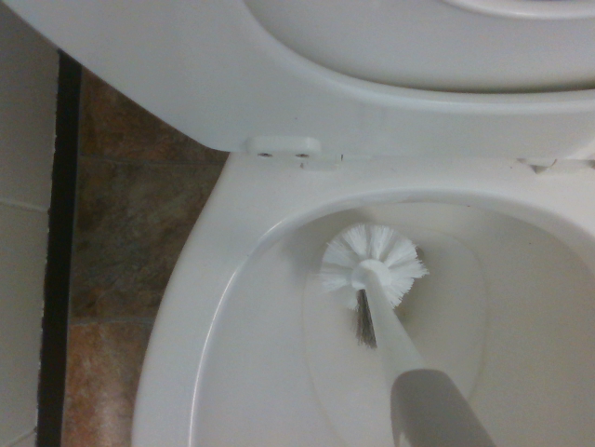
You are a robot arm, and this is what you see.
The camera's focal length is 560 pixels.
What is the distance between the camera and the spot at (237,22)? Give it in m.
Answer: Relative to the camera, the spot at (237,22) sits at a depth of 0.195 m.
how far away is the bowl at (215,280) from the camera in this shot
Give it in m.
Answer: Seen from the camera, the bowl at (215,280) lies at a depth of 0.333 m.
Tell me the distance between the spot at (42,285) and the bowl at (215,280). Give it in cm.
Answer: The spot at (42,285) and the bowl at (215,280) sit about 34.8 cm from each other.
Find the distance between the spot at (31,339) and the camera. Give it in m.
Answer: In this image, the depth of the spot at (31,339) is roughly 0.579 m.
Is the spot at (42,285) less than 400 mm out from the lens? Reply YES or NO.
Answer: NO
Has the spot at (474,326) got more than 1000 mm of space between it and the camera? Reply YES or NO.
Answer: NO
